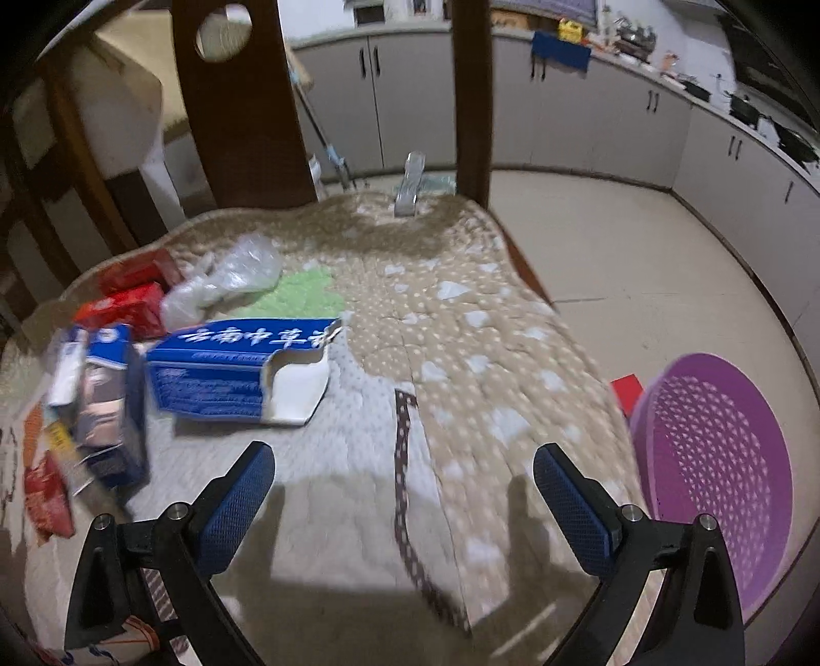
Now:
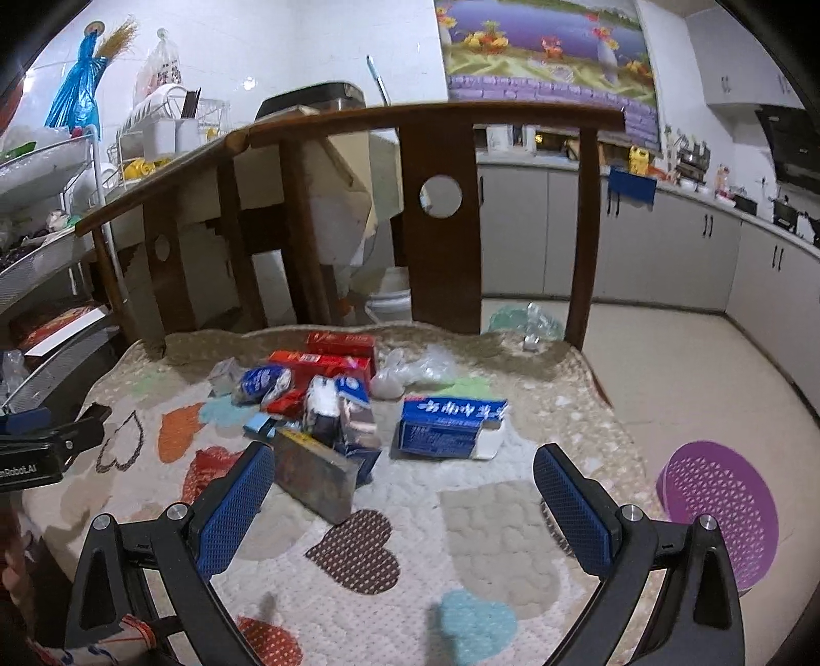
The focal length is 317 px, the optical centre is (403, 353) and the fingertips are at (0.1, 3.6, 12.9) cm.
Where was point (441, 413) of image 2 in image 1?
[208, 344]
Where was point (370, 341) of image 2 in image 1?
[153, 259]
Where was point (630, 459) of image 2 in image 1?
[587, 408]
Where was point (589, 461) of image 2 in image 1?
[503, 416]
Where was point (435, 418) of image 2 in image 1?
[195, 352]
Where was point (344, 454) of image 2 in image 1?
[82, 459]
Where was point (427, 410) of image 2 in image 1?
[190, 342]
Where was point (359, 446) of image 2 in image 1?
[91, 446]
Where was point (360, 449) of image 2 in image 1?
[93, 450]
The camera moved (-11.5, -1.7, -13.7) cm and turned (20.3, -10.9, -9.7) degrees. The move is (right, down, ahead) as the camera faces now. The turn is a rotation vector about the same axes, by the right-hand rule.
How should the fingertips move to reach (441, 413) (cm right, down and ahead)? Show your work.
Match in image 1: (208, 344)
Lens distortion: too large to triangulate
Depth ≈ 28.6 cm
Right of the camera ≈ 3.5 cm
Down from the camera ≈ 5.6 cm
Offset = (right, down, depth) - fingertips = (3.5, 5.6, 28.6) - (0.1, 3.6, 12.9) = (3.4, 2.0, 15.7) cm
Is that point where the fingertips would close? no
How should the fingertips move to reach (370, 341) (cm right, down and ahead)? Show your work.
Match in image 1: (153, 259)
Lens distortion: too large to triangulate
Depth ≈ 38.7 cm
Right of the camera = (x - centre x) × depth / focal length = (370 - 403) × 38.7 / 317 = -4.0 cm
Down from the camera = (y - centre y) × depth / focal length = (341 - 353) × 38.7 / 317 = -1.5 cm
Offset = (right, down, depth) - fingertips = (-4.0, -1.5, 38.7) - (0.1, 3.6, 12.9) = (-4.1, -5.1, 25.8) cm
Is that point where the fingertips would close? no
